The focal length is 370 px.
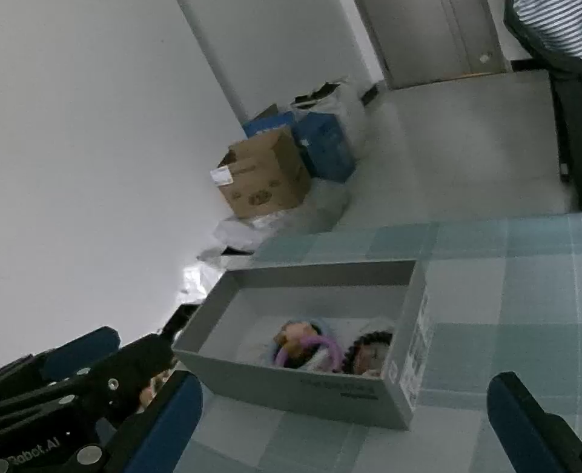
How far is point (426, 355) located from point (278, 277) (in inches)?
5.46

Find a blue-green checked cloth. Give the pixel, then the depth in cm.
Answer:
(548,310), 21.8 cm

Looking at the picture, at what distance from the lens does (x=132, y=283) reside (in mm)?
1073

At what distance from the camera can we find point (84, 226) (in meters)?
0.961

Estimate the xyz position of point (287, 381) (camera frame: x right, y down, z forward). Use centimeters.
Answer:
(-0.4, 8.9, 21.9)

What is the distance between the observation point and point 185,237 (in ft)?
4.033

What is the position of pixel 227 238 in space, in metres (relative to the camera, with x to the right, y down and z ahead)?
(-0.226, 0.005, 1.315)

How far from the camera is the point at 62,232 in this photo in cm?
90.7

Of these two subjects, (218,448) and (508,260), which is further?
(508,260)

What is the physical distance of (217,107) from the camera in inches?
53.01

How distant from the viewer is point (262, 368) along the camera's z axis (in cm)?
22.2

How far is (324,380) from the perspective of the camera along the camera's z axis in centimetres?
19.9

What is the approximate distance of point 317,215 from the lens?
48.82 inches

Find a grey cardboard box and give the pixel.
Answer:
(312, 395)

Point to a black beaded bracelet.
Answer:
(353, 350)

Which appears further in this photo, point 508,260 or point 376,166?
point 376,166

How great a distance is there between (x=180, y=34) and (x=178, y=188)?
0.582 m

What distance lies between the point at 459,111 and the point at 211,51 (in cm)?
123.0

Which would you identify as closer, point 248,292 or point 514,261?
point 514,261

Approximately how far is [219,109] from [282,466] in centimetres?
132.9
